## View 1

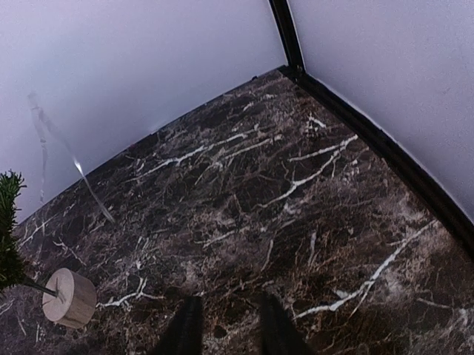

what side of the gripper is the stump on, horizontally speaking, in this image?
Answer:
left
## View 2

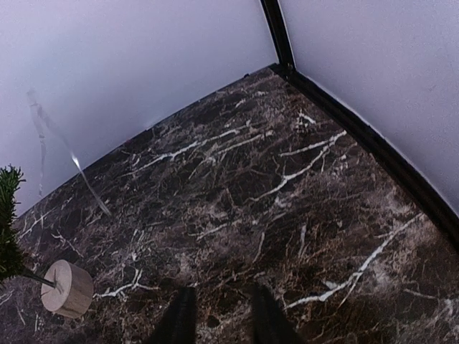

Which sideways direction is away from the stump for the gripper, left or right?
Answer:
right
